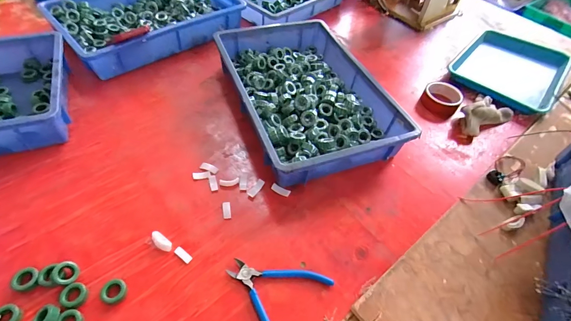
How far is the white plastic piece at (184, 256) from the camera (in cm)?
45.0
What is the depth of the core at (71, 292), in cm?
39.8
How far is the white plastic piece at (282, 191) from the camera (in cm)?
53.4
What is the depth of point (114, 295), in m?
0.399
